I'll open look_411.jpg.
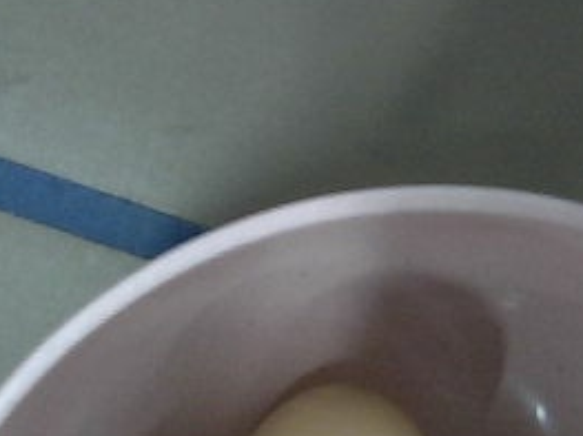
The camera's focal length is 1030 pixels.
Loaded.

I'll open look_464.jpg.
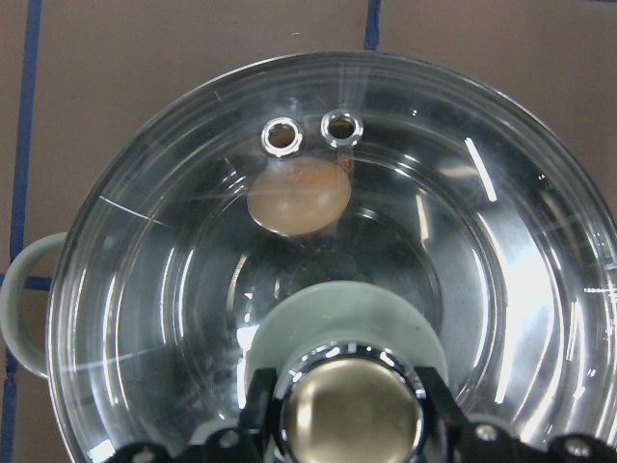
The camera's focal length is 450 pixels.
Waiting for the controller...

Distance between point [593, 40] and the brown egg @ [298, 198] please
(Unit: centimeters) That's roughly 24.2 cm.
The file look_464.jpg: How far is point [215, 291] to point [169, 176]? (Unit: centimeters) Around 8.3 cm.
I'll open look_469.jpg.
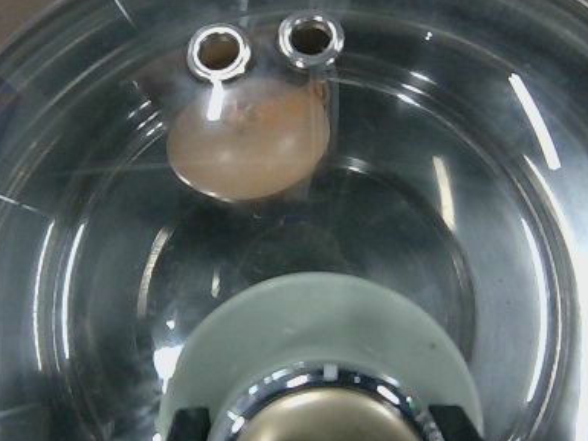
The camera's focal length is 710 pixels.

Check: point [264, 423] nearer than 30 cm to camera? Yes
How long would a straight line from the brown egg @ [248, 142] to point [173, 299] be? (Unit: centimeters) I'd say 7.2 cm.
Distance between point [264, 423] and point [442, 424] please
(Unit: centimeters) Approximately 3.8 cm.
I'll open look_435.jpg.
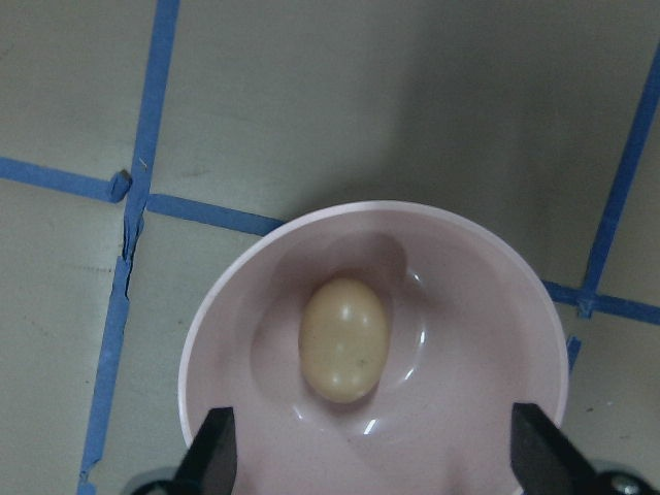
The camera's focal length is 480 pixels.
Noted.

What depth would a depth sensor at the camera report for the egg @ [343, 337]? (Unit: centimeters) The depth is 20.1 cm.
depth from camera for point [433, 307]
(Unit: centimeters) It's 22.4 cm away.
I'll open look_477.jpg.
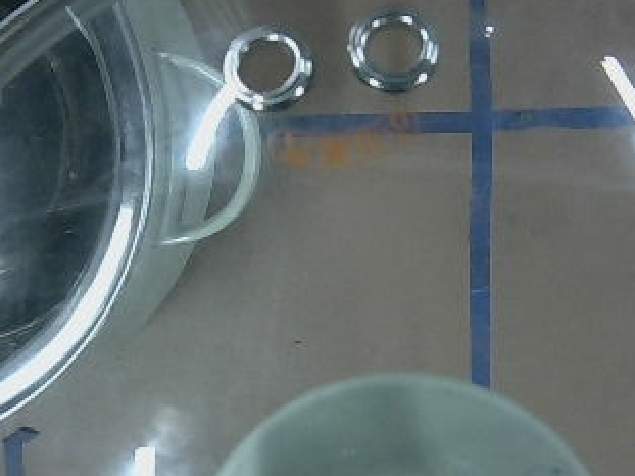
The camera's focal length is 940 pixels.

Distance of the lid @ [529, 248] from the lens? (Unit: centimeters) 46.5 cm.
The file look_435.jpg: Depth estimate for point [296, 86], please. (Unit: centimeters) 20.8 cm from the camera.
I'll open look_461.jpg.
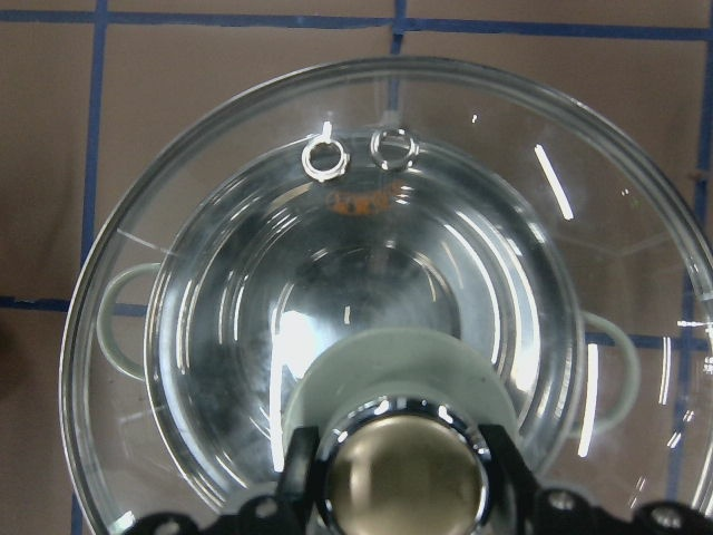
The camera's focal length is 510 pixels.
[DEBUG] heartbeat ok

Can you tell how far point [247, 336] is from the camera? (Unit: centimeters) I'd say 25.6 cm.
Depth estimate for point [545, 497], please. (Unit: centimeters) Looks like 11.1 cm.
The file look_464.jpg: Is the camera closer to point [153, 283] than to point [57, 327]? No
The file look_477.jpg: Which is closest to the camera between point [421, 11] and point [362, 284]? The closer one is point [421, 11].
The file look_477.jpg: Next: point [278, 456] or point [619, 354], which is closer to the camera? Point [278, 456] is closer.
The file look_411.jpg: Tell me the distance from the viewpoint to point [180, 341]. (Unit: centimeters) I'd say 17.1 cm.
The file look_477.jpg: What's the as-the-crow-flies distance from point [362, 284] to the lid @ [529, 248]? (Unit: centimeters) Around 8.5 cm.
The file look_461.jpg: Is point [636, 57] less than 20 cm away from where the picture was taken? No
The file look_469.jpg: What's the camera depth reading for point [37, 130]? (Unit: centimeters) The depth is 22.1 cm.
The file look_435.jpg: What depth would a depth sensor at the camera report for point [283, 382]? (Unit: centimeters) I'd estimate 22.5 cm.
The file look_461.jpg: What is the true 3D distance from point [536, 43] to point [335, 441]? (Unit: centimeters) roughly 37.0 cm
